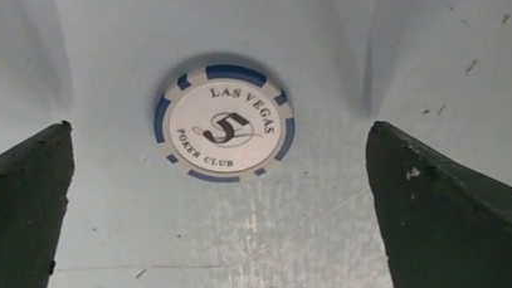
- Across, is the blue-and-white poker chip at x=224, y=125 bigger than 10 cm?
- no
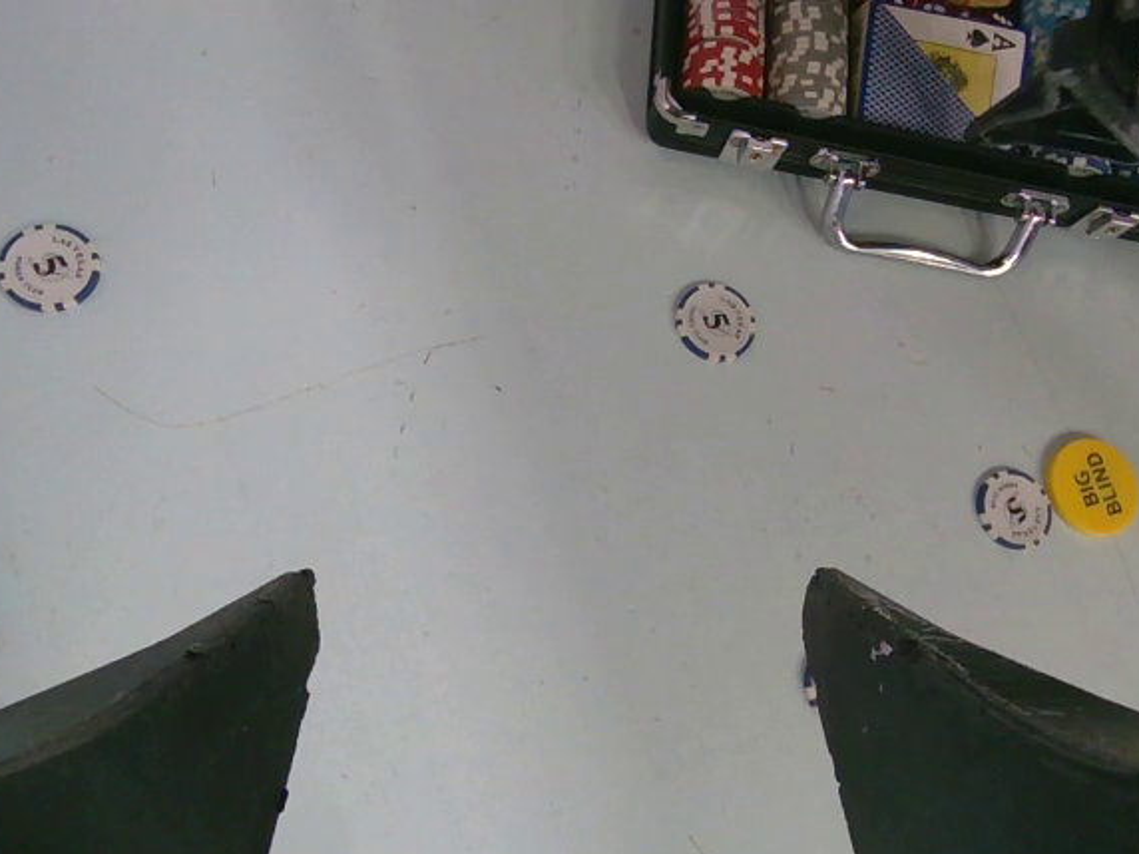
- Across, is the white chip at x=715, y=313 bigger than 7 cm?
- no
